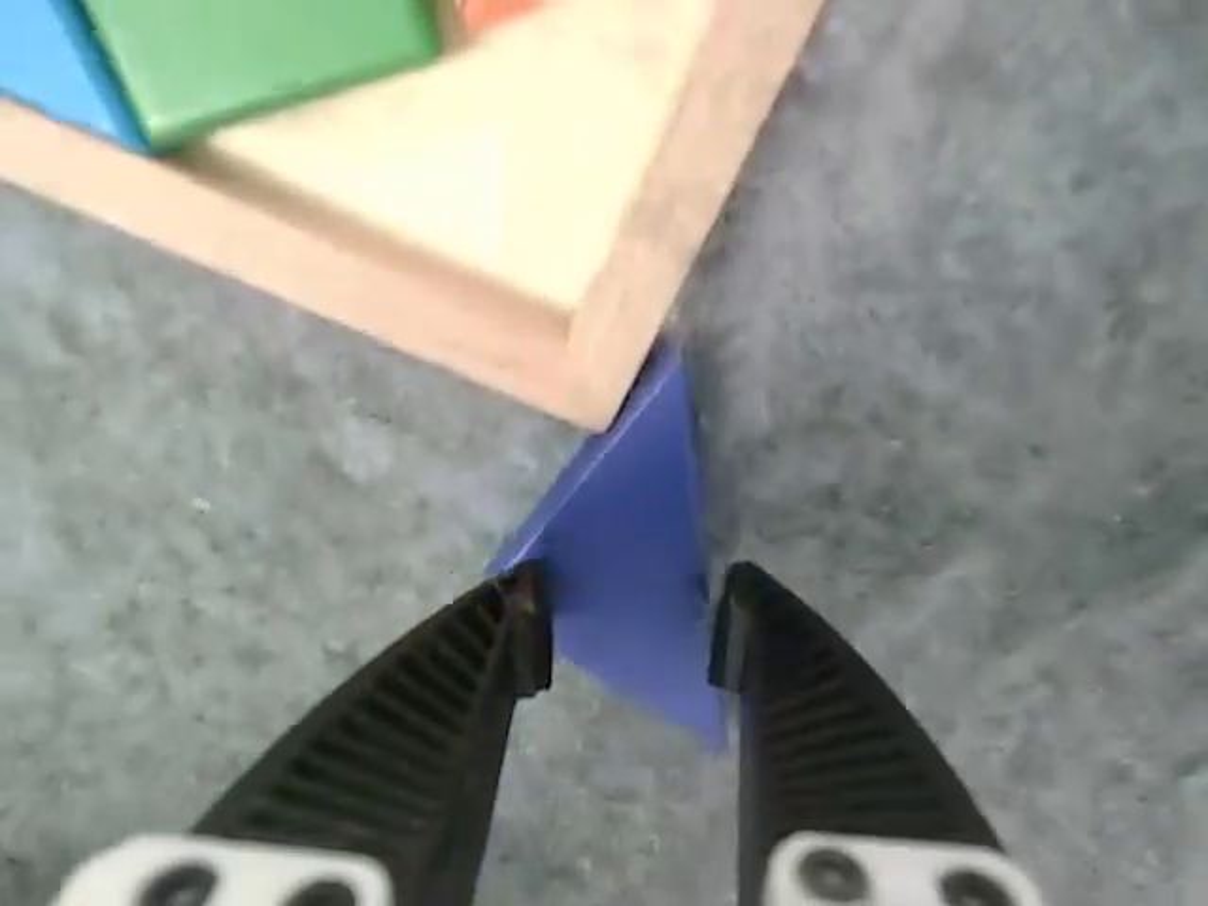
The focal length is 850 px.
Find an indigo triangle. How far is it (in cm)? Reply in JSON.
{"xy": [631, 508], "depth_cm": 11.8}
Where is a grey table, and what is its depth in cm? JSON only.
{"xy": [982, 285], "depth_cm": 11.2}
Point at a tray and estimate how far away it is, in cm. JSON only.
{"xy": [631, 321], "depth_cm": 10.6}
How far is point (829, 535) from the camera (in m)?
0.128
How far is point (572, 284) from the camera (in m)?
0.109
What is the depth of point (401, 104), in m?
0.102
